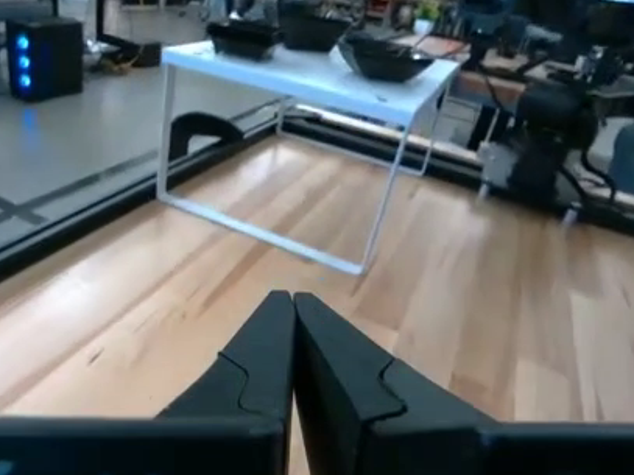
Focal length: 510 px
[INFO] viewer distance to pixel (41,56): 298.3 centimeters
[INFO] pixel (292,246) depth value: 48.4 centimeters
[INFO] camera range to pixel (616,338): 46.5 centimeters
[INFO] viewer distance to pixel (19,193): 205.0 centimeters
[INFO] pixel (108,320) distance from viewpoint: 34.5 centimeters
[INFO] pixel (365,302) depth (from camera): 43.2 centimeters
